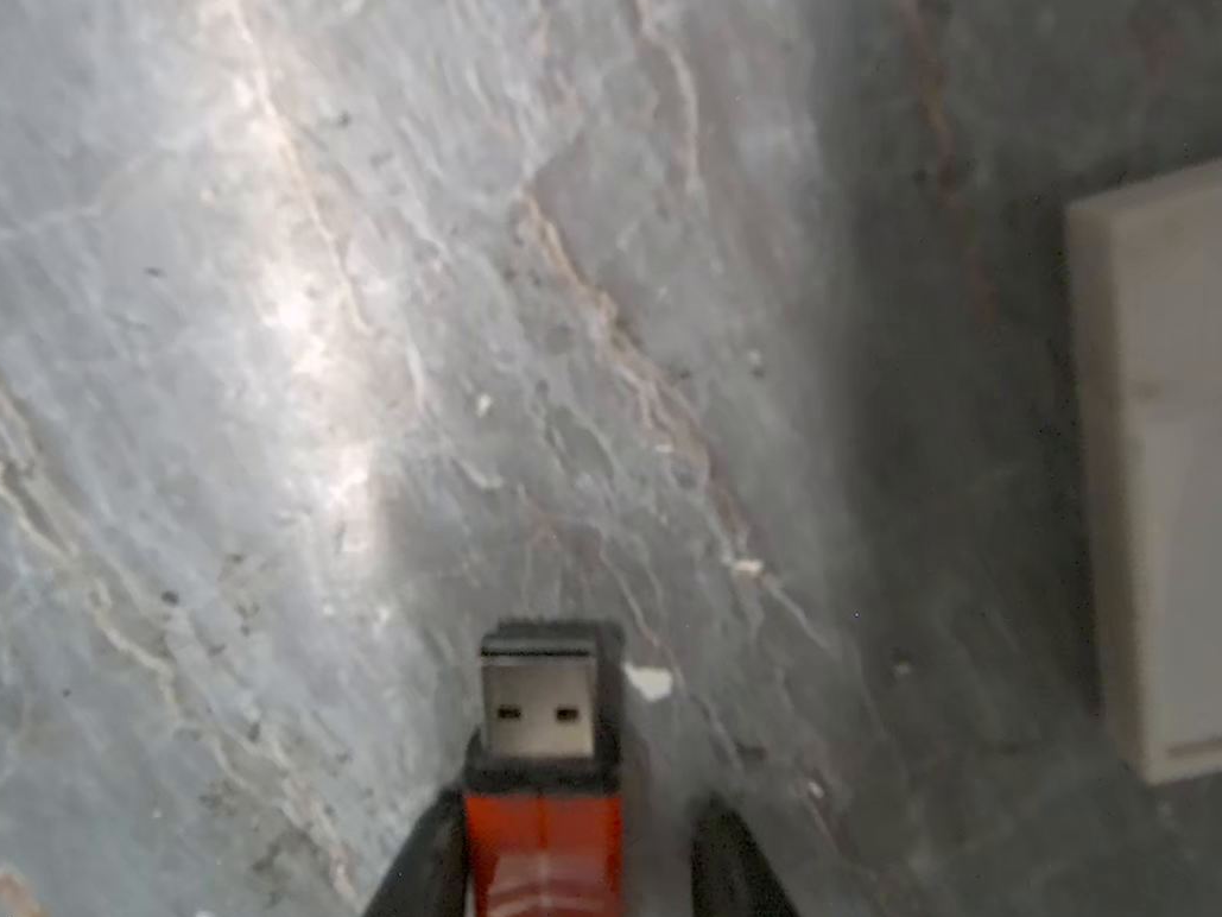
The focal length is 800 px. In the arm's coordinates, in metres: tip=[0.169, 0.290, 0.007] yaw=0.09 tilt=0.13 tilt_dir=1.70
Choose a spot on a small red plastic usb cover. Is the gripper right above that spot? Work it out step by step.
Small red plastic usb cover: at (542, 753)
Where the gripper would land: (600, 848)
Gap right in the image ≈ -0.007 m
Gap up in the image ≈ 0.016 m
Image right, in the arm's axes = (cos(yaw), sin(yaw)) = (cos(0.09), sin(0.09)) = (0.996, 0.090)
Image up, in the arm's axes = (-sin(yaw), cos(yaw)) = (-0.090, 0.996)
Move = gap right · image right + gap up · image up = -0.007 · (0.996, 0.090) + 0.016 · (-0.090, 0.996) = (-0.008, 0.015) m
Target = tip + move = (0.169, 0.290) + (-0.008, 0.015) = (0.161, 0.305) m
Length of the move = √((-0.008)² + 0.015²) = 0.017 m
Lined up (within 0.02 m)? 0.017 < 0.02, so yes
